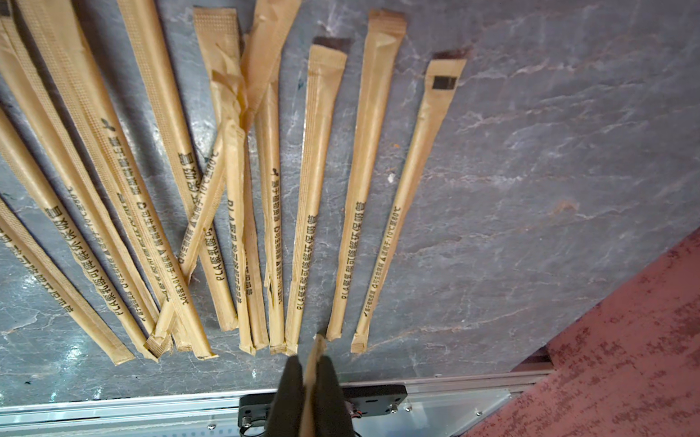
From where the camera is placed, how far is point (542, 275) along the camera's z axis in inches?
11.15

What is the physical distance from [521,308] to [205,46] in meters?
0.334

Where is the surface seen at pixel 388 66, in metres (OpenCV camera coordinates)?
(0.015, -0.060, 0.128)

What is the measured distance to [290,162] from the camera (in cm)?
15.1

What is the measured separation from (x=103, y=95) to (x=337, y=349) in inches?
10.56

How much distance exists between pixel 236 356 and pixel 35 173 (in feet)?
0.677

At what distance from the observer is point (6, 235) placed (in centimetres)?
13.3

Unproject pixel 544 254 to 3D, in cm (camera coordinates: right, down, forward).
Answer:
(15.1, 2.5, 26.1)

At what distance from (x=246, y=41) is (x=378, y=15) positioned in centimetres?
5.2

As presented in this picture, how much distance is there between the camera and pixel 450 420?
53.8 centimetres

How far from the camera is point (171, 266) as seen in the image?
0.157 m

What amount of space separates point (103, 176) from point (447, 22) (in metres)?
0.166

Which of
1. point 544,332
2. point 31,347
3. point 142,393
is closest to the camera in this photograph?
point 31,347

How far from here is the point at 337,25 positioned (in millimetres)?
115

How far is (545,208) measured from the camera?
222 millimetres

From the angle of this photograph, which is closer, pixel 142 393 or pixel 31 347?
pixel 31 347

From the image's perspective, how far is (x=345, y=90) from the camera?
13.3cm

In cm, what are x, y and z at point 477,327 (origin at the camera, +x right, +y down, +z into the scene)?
(12.5, 10.1, 32.9)

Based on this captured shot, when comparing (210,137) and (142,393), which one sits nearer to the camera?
(210,137)

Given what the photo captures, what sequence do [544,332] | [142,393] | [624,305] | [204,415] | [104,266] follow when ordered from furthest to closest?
[624,305] → [544,332] → [204,415] → [142,393] → [104,266]

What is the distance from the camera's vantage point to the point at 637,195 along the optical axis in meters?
0.234

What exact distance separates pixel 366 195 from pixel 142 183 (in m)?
0.111

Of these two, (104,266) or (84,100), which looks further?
(104,266)
